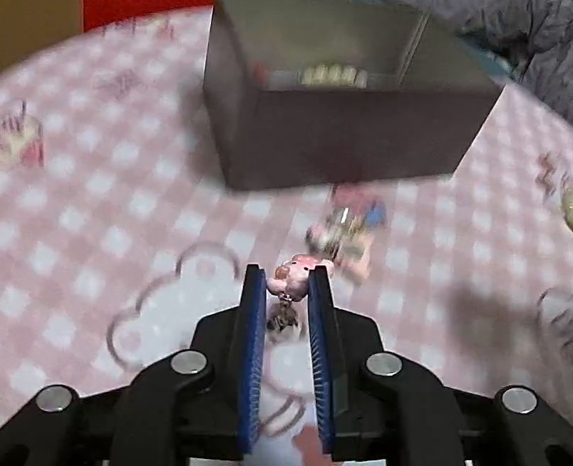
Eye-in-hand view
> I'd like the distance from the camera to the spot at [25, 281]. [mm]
158
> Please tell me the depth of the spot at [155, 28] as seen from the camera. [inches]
11.2
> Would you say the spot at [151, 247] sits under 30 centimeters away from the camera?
yep
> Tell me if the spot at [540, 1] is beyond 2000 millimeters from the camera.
nope
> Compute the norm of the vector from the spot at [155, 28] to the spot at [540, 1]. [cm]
105.3
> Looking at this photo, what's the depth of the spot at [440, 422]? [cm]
6.6
